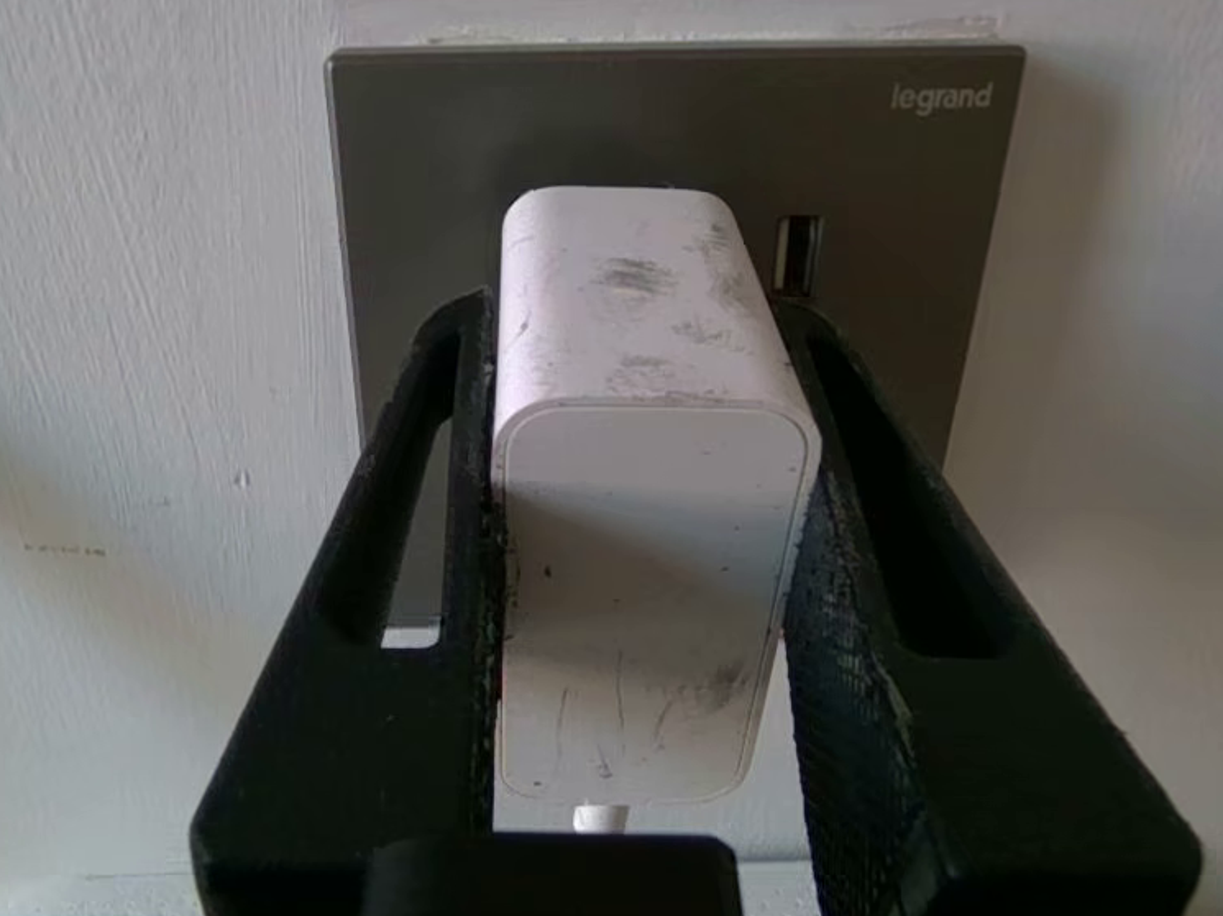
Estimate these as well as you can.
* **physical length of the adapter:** 70 millimeters
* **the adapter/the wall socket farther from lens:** the wall socket
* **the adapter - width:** 29 millimeters
